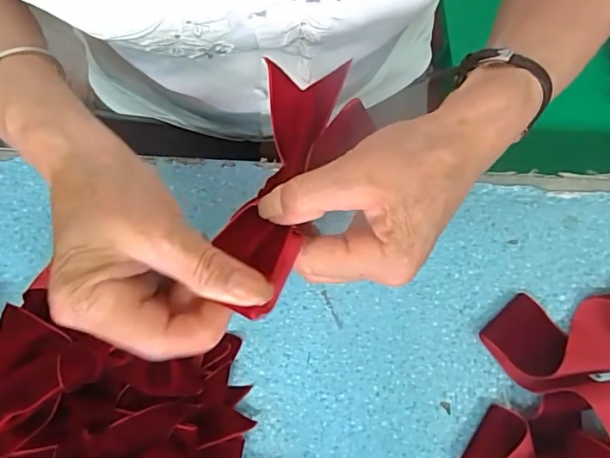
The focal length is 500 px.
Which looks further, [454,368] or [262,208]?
[454,368]

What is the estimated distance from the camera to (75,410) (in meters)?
0.286

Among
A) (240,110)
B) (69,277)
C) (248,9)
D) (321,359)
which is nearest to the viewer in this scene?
(69,277)

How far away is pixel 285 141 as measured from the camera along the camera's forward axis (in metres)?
0.253

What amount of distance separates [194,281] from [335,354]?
5.37 inches

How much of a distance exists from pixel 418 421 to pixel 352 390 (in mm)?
44

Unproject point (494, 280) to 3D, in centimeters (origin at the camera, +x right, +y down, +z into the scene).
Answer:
(12.0, 3.1, 32.5)

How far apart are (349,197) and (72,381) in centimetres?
18.9

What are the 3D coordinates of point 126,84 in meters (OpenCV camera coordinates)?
(-0.158, -0.127, 0.421)

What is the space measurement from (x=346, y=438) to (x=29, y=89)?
0.270 m

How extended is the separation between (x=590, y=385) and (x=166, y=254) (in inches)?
10.40

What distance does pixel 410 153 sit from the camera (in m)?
0.219

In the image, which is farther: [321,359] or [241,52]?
[321,359]

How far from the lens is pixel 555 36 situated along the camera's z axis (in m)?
0.259

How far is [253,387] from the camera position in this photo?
1.043 ft

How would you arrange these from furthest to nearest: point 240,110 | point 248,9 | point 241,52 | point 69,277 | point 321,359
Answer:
point 240,110 > point 321,359 > point 241,52 > point 248,9 > point 69,277

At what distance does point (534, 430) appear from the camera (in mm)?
308

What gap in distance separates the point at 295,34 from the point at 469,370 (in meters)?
0.230

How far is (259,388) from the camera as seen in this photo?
1.044 ft

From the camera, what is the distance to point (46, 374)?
11.11 inches

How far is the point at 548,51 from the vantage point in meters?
0.254

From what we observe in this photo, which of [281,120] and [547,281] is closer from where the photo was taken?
[281,120]

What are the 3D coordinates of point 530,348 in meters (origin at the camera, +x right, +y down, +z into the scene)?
(0.134, 0.070, 0.310)
